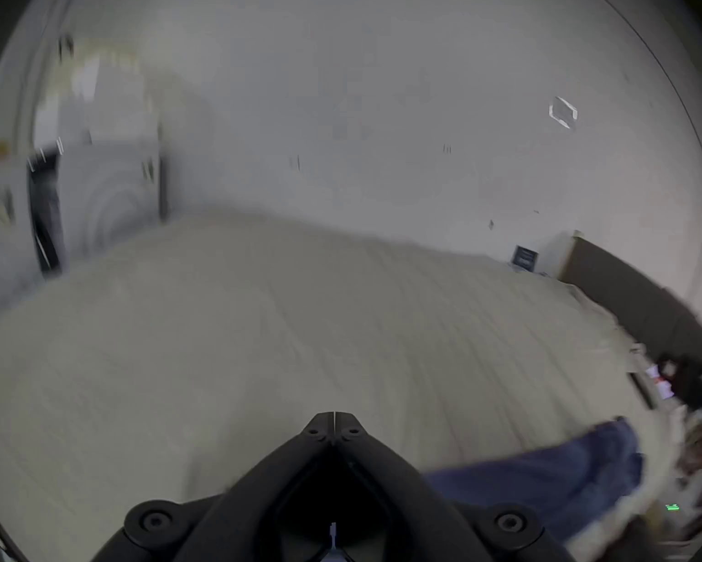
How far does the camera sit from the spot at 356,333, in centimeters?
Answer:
Its depth is about 38 centimeters.
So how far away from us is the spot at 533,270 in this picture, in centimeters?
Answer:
It's 132 centimeters away.
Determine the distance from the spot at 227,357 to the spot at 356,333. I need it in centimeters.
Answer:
My estimate is 19 centimeters.
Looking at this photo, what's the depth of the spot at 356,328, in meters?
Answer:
About 0.39 meters from the camera.
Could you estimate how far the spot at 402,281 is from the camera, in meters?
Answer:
The spot at 402,281 sits about 0.60 meters away.
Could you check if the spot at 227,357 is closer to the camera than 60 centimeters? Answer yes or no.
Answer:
Yes.
